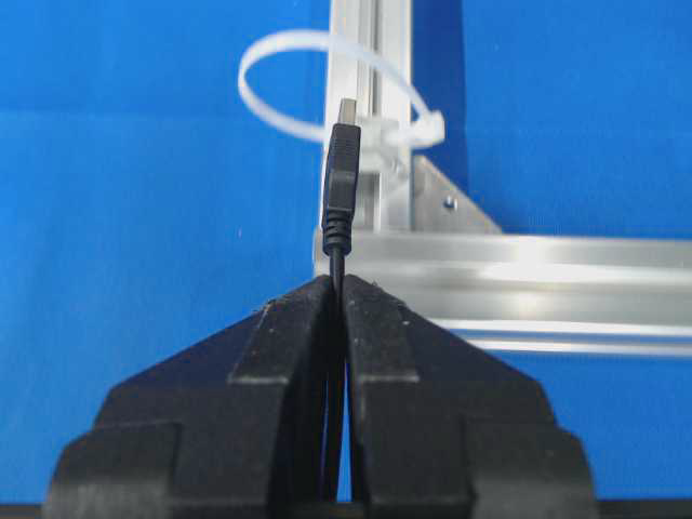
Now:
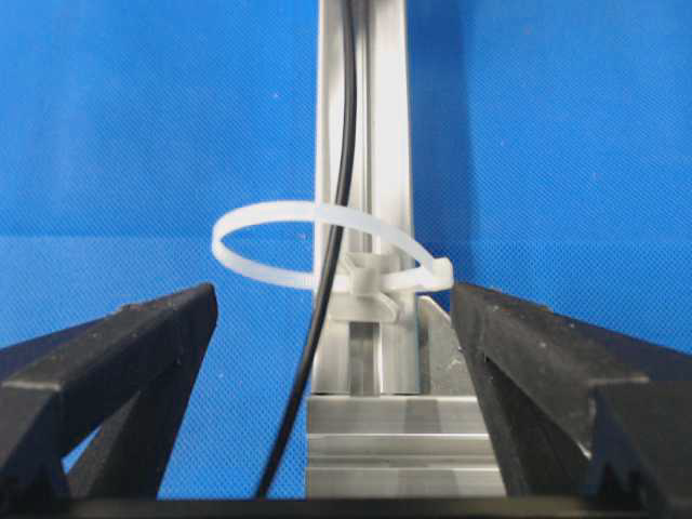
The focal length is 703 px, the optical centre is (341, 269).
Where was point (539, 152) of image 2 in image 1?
[529, 54]
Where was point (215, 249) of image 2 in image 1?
[241, 85]
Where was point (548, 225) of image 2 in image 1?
[535, 115]
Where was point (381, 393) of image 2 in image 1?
[379, 229]
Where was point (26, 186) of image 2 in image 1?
[70, 72]
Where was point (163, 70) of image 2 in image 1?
out of view
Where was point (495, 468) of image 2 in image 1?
[475, 292]
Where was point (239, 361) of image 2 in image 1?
[256, 220]
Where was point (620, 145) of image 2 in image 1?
[602, 49]
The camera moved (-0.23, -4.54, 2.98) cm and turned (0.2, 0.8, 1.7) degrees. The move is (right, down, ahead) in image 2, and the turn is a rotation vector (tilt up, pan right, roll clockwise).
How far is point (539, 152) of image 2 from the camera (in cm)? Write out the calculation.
Same point in image 1: (529, 54)
Lens distortion: small
Corrected for the turn = (529, 54) rotated by (-0.2, -0.8, -1.7) degrees = (512, 52)
Parallax in y = 52 − 152 = -100 px
Pixels from centre = 52 − 269 = -217 px
Depth = (focal length × move down − pixels from centre × move ahead) / parallax = (703 × (-4.54) − (-217) × 2.98) / (-100) = (-3191.62 − (-646.66)) / (-100) = -2544.96 / (-100) = 25.4 cm
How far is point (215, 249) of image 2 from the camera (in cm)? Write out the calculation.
Same point in image 1: (241, 85)
Lens distortion: small
Corrected for the turn = (241, 85) rotated by (-0.2, -0.8, -1.7) degrees = (226, 90)
Parallax in y = 90 − 249 = -159 px
Pixels from centre = 90 − 269 = -179 px
Depth = (focal length × move down − pixels from centre × move ahead) / parallax = (703 × (-4.54) − (-179) × 2.98) / (-159) = (-3191.62 − (-533.42)) / (-159) = -2658.2 / (-159) = 16.7 cm
